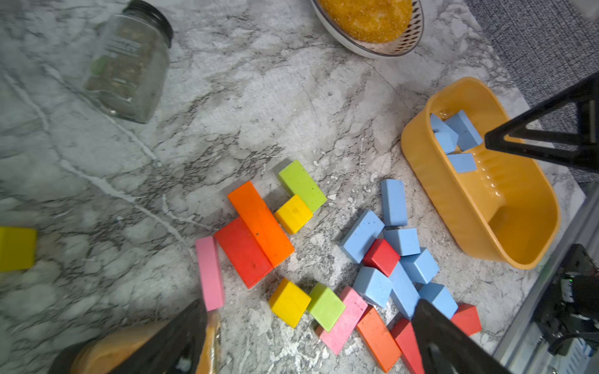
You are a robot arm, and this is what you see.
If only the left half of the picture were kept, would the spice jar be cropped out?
no
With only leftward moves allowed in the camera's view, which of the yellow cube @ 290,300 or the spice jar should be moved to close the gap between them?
the yellow cube
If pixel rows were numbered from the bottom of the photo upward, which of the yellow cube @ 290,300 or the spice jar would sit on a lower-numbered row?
the yellow cube
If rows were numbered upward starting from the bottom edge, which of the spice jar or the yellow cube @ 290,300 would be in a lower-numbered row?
the yellow cube
